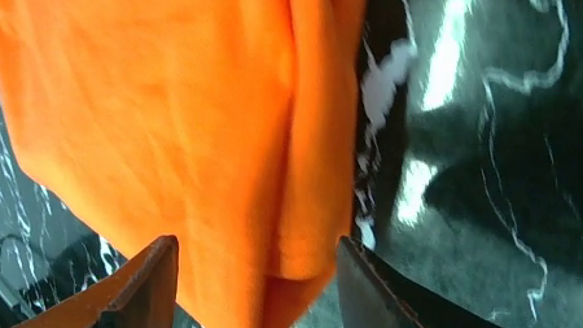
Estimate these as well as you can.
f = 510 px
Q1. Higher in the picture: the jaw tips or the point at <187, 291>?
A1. The jaw tips.

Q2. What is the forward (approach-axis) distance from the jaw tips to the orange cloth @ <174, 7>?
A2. 7.5 centimeters forward.

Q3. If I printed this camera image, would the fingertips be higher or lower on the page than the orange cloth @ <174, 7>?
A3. Lower.

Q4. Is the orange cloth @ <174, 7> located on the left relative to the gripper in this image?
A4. Yes.

